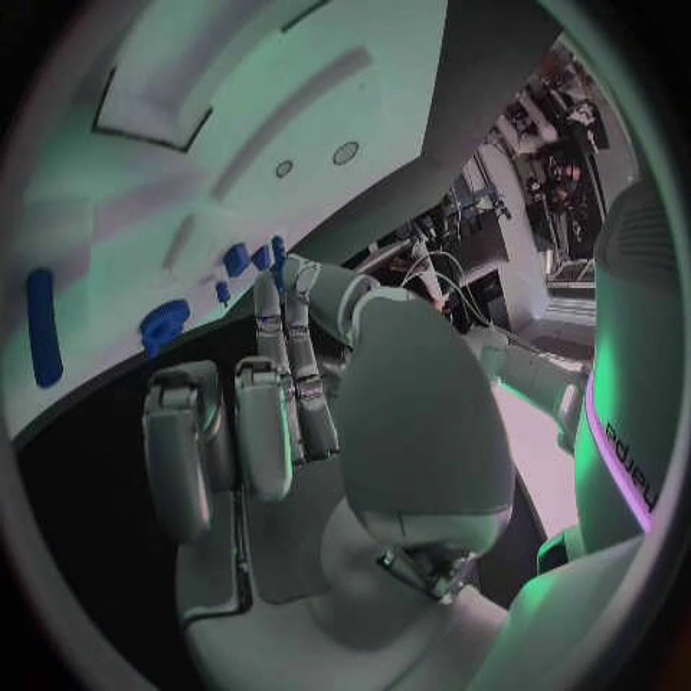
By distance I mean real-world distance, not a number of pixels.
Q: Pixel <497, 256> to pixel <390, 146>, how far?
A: around 152 cm
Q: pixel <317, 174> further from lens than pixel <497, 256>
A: no
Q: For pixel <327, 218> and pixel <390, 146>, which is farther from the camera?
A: pixel <327, 218>
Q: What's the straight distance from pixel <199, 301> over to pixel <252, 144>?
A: around 19 cm
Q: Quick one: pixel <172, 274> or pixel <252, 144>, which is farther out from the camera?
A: pixel <172, 274>
